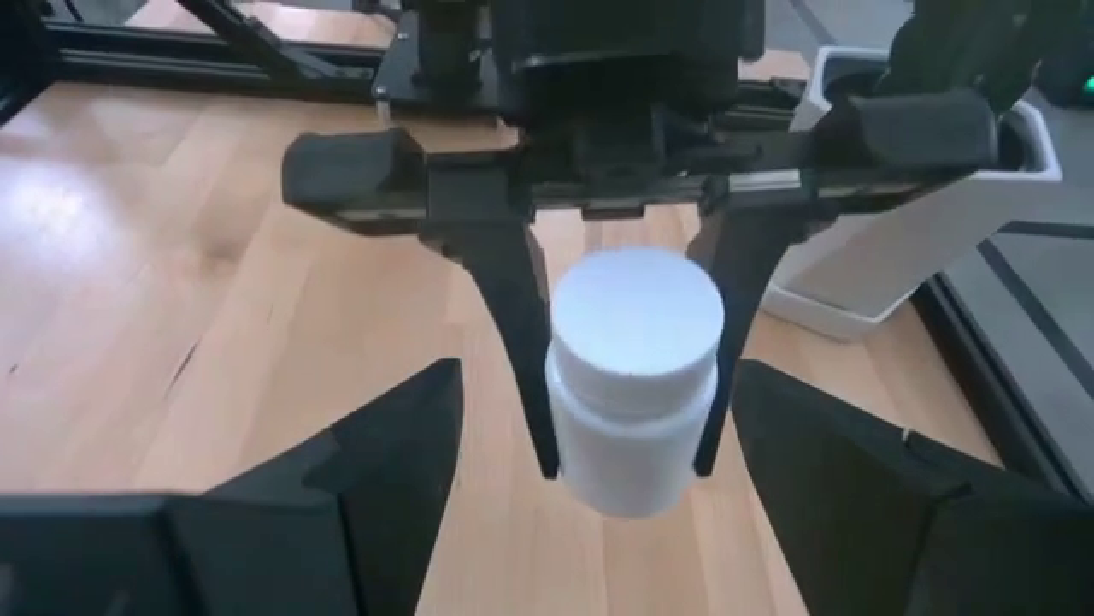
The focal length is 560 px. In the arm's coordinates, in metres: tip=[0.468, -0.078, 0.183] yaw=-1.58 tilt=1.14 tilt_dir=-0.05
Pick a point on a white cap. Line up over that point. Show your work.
White cap: at (636, 302)
Spot straight below the gripper: (598, 401)
Error right in the image ≈ 0.009 m
Error up in the image ≈ 0.020 m
Image right, in the arm's axes = (cos(yaw), sin(yaw)) = (cos(-1.58), sin(-1.58)) = (-0.009, -1.000)
Image up, in the arm's axes = (-sin(yaw), cos(yaw)) = (1.000, -0.009)
Move = error right * image right + error up * image up = 0.009 * (-0.009, -1.000) + 0.020 * (1.000, -0.009) = (0.020, -0.009) m
Target = tip + move = (0.468, -0.078) + (0.020, -0.009) = (0.488, -0.087) m
Distance to move = sqrt(0.020^2 + (-0.009)^2) = 0.022 m
Lined up before moving (within 0.02 m)? 0.022 >= 0.02, so no
